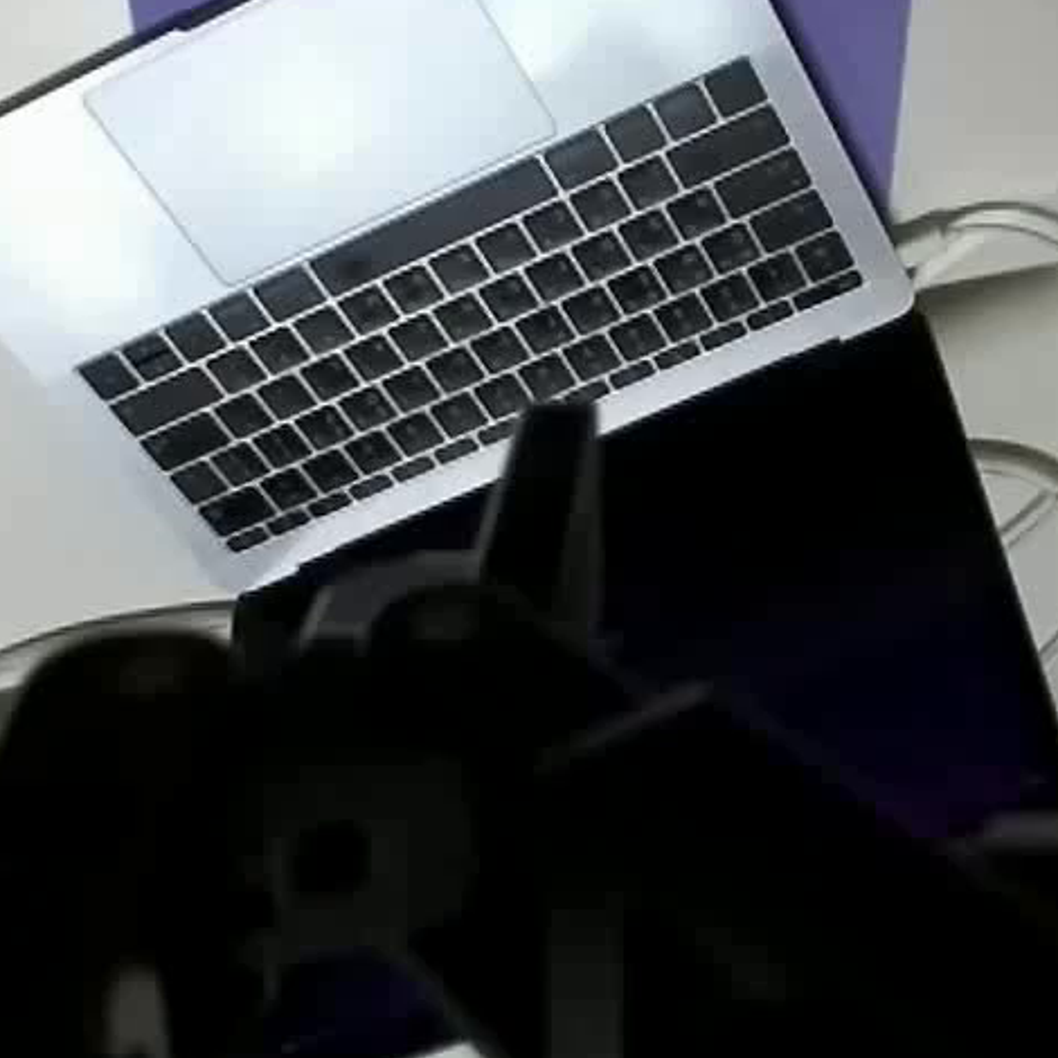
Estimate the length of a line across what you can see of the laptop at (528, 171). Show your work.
Physical size ≈ 30.7 cm
Opposite edges: (54, 406), (791, 42)
Size in the image = √((791 - 54)² + (406 - 42)²) = 822 px
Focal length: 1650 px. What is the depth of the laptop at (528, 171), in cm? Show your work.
Depth = focal length · physical size / size in the image = 1650 · 30.7 / 822 = 61.6 cm
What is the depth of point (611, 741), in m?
0.094
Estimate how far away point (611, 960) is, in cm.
9.7
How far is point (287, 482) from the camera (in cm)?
64.1
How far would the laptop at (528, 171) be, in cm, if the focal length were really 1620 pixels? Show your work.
Depth = focal length · physical size / size in the image = 1620 · 30.7 / 822 = 60.5 cm
